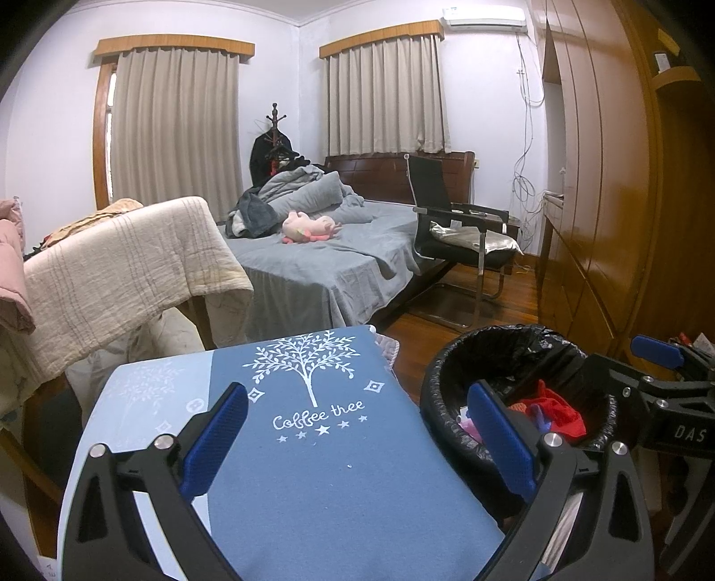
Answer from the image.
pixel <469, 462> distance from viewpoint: 0.27 metres
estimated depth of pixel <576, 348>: 0.40 metres
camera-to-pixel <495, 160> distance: 2.08 metres
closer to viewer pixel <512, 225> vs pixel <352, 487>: pixel <352, 487>
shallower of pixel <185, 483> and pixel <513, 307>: pixel <185, 483>
